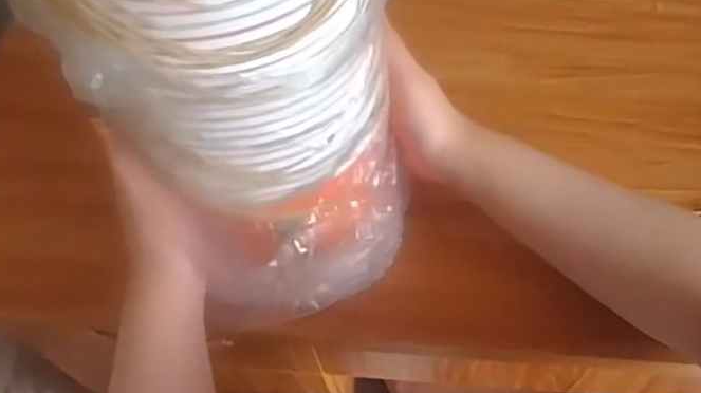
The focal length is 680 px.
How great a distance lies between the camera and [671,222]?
420 mm

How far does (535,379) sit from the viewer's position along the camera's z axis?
63.7 centimetres

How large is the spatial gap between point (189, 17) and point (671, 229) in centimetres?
31.2

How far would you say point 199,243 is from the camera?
0.475 meters

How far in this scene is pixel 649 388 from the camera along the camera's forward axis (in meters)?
0.621

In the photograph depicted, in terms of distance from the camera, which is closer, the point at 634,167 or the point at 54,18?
the point at 54,18

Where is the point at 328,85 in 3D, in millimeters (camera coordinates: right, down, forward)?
(-10, -61, 385)

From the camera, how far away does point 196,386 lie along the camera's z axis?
458 mm

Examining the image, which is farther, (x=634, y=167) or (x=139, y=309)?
(x=634, y=167)

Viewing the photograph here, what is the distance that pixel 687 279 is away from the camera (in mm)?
407

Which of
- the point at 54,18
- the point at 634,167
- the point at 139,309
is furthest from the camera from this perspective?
the point at 634,167

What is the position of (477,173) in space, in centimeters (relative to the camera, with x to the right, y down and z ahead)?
(9.2, -1.6, 47.5)

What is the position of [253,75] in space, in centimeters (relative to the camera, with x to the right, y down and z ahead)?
(-4.5, -5.8, 34.9)

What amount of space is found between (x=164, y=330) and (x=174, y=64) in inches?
7.27

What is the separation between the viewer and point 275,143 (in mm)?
391

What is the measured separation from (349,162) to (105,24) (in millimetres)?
162

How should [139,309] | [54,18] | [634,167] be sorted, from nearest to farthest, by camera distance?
[54,18], [139,309], [634,167]

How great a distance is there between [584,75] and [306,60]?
40.6cm

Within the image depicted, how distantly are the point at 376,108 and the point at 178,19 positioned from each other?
0.484 ft

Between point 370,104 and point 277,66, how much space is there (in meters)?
0.087

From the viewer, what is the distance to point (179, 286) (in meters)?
0.460

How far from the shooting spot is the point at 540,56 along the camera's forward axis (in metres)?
0.679
